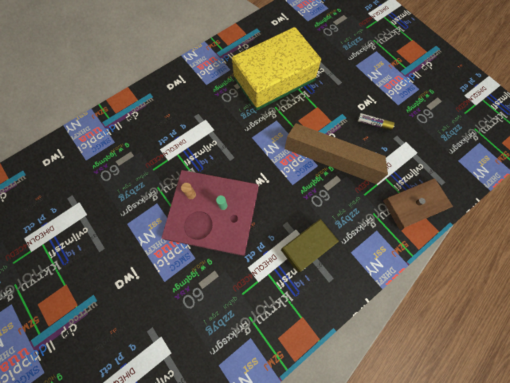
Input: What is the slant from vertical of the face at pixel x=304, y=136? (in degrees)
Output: 51
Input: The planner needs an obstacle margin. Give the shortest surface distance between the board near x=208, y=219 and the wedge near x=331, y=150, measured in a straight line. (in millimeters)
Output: 61
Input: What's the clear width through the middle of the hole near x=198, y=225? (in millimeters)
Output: 32
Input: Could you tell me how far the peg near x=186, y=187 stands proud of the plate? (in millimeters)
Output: 26
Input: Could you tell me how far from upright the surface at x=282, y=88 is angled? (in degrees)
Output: 0
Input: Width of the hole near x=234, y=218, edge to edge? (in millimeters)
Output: 9
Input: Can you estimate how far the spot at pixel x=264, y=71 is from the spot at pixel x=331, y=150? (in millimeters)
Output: 127
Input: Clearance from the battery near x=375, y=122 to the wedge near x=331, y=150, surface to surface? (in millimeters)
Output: 32
